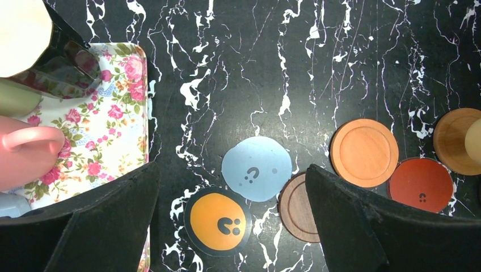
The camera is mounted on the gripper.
**Relative to the red coaster at (420, 183), is steering to the left a move away from or toward it?**
away from

**Would shoving the light wooden coaster at (453, 126) rightward bring it closer to the middle of the picture?**
no

**On a centred gripper, which side is a bumper pad against the red coaster at (420, 183) least needed, right or left?**
left

**Which way should I slide the crop box to centre the light wooden coaster at (453, 126), left or right?**
right

